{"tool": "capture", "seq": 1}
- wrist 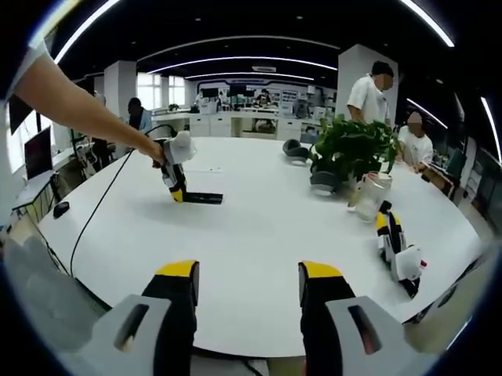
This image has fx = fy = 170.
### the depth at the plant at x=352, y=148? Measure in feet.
1.5 feet.

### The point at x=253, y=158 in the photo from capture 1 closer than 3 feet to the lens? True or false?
True.

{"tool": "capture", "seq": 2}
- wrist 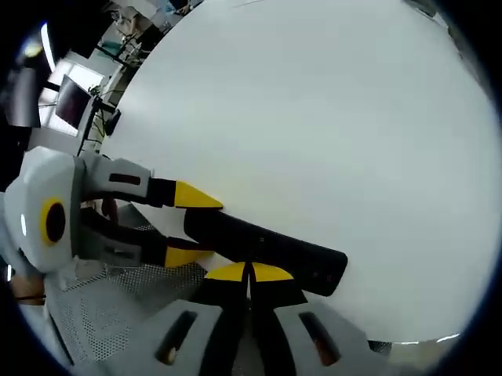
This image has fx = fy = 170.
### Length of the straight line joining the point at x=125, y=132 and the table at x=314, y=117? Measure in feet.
1.5 feet.

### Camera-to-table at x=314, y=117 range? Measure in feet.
0.4 feet.

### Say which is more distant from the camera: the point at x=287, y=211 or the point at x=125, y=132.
The point at x=125, y=132.

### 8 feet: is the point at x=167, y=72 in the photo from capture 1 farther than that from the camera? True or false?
True.

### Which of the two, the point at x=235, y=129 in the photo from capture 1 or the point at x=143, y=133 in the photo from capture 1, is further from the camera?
The point at x=235, y=129 in the photo from capture 1.

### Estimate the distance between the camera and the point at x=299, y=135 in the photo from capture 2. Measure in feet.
0.5 feet.

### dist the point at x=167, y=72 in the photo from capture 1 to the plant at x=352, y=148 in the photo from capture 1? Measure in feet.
14.6 feet.

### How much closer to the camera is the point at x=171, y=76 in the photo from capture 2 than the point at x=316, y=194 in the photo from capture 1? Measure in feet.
0.8 feet.

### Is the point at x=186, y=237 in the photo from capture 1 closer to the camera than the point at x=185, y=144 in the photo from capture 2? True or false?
False.

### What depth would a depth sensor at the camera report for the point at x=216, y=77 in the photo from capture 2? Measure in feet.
0.7 feet.

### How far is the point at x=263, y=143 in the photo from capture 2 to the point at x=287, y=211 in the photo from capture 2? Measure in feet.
0.2 feet.

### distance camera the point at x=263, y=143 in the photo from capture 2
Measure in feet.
0.5 feet.

